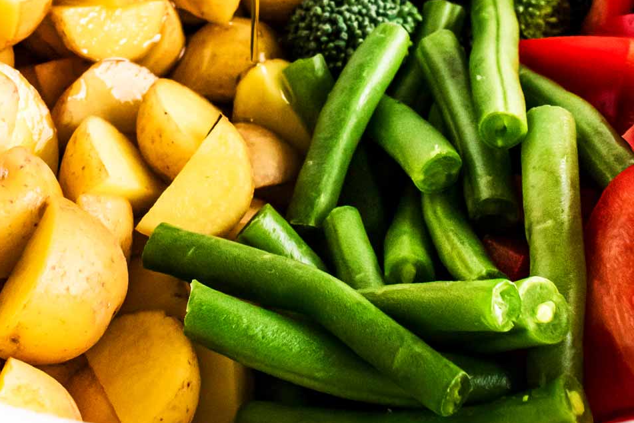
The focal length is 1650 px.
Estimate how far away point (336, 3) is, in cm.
38.4
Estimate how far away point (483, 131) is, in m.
0.335
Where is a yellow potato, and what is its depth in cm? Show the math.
Position in the image: (59, 289)
Edges: (18, 357), (99, 222)
Size in pixels = sqrt((99 - 18)**2 + (357 - 222)**2) = 157 px
Real size ~ 2.9 cm
Depth = focal length * real size / size in pixels = 1650 * 2.9 / 157 = 30.5 cm
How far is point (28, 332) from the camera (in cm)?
29.7
